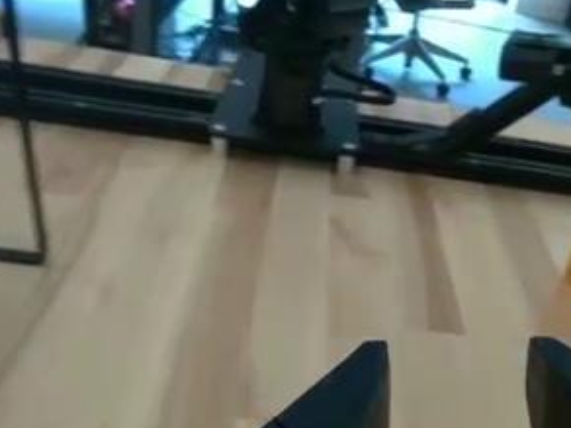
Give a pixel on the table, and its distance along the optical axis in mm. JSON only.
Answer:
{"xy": [550, 321], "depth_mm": 402}

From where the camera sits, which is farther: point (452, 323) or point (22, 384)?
point (452, 323)

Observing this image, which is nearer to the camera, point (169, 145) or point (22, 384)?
point (22, 384)

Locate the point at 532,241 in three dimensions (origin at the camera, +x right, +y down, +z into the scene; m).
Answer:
(0.200, 0.021, 0.489)

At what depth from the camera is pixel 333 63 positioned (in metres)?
0.561

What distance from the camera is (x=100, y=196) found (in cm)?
48.0

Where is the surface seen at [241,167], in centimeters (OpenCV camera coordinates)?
(-3.4, -3.8, 54.1)

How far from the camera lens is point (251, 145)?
549 mm

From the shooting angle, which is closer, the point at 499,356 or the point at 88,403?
the point at 88,403

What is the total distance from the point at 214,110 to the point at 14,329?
0.298 m

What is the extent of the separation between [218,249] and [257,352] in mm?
102

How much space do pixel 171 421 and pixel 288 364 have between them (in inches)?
2.75

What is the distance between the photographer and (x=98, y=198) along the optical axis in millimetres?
477

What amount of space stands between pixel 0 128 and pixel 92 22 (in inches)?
83.71

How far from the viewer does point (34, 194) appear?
15.07 inches

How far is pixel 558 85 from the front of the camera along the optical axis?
1.198 feet

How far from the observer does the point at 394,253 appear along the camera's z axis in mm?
455

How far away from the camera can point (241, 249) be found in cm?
44.1
